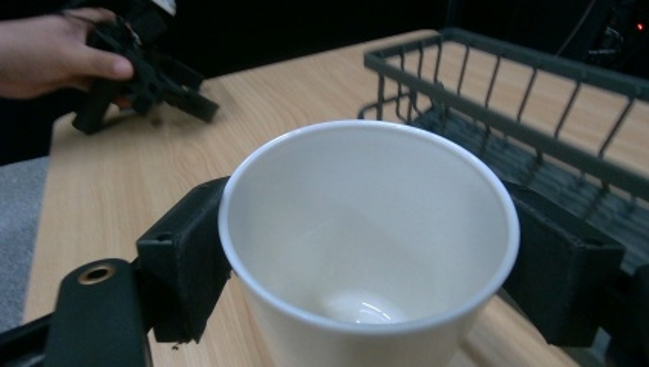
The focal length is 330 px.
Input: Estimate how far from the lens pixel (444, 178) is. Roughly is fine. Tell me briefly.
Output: Roughly 10cm.
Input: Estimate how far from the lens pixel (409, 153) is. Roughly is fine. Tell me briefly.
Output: Roughly 10cm.
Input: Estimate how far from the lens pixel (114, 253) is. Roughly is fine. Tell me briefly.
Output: Roughly 23cm.
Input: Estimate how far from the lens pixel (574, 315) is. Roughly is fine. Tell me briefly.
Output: Roughly 7cm.
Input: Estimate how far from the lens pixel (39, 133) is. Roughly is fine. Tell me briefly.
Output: Roughly 122cm.
